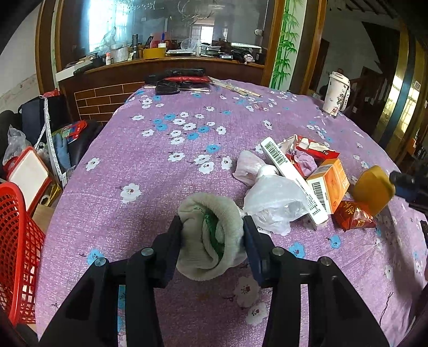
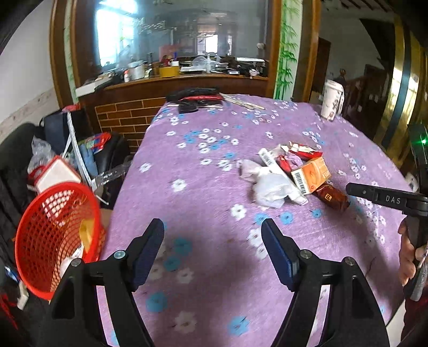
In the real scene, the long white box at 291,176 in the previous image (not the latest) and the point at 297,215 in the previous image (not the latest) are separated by 4 cm, point to point.
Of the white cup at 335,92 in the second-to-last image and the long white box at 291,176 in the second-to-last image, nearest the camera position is the long white box.
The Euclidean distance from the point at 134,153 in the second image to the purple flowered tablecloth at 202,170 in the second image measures 91 cm.
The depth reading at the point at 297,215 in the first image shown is 12 cm.
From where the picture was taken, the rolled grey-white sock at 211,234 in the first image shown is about 10 cm away.
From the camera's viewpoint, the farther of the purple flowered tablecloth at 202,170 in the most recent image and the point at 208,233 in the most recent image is the purple flowered tablecloth at 202,170 in the most recent image.
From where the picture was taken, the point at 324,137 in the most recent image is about 44 cm away.
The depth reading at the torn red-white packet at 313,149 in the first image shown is 22 cm.
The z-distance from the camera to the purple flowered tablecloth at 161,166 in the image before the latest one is 19 cm.
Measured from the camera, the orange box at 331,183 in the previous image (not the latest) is 15 cm away.
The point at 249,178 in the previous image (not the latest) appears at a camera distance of 18 cm.
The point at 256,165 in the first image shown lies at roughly 16 cm from the camera.
